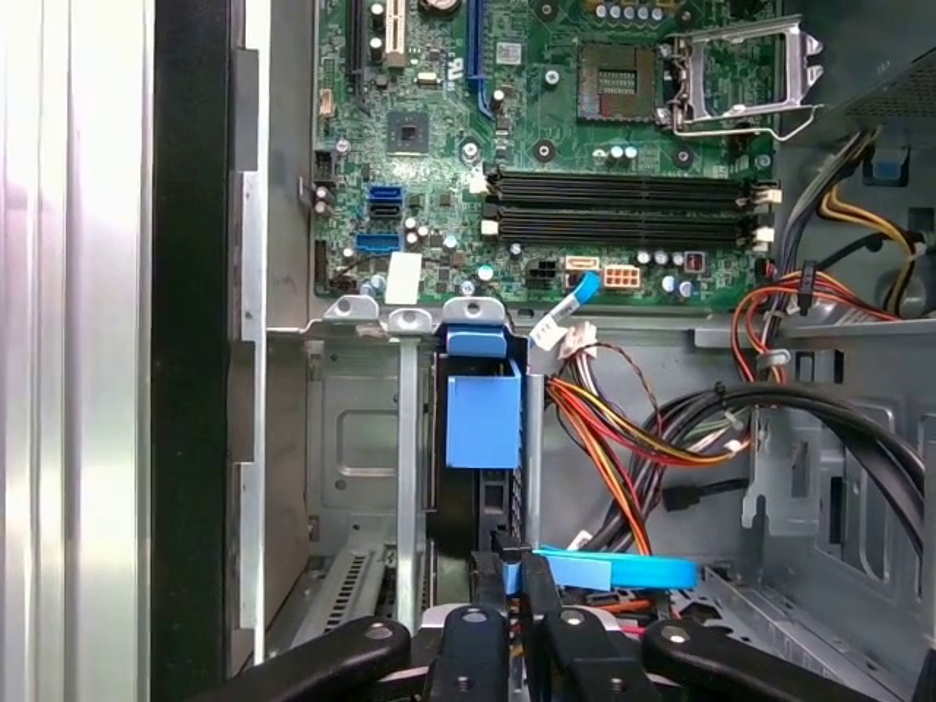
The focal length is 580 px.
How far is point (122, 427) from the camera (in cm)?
31.6
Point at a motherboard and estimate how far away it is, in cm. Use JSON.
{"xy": [495, 139], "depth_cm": 30.6}
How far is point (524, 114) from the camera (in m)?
0.306
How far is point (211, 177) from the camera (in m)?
0.145
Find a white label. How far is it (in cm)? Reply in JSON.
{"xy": [508, 54], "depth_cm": 30.6}
